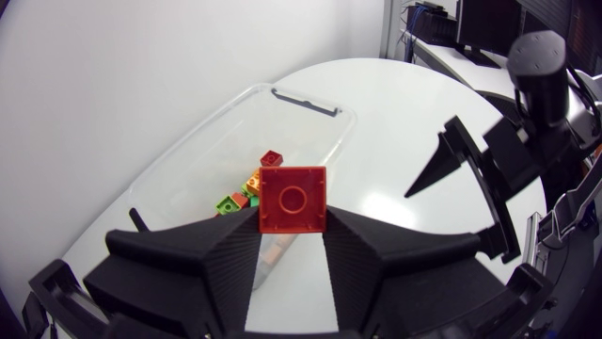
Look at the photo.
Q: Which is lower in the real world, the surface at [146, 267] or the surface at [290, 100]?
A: the surface at [290, 100]
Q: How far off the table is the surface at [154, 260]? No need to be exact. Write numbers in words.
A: thirty-one centimetres
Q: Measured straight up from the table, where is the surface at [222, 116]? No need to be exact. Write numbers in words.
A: seventeen centimetres
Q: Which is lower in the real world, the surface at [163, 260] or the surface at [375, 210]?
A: the surface at [375, 210]
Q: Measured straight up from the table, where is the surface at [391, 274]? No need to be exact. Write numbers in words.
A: thirty centimetres
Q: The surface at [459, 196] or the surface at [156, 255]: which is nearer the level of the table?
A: the surface at [459, 196]
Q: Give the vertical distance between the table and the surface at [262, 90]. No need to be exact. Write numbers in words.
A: seventeen centimetres
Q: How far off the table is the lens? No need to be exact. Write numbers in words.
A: thirty-five centimetres
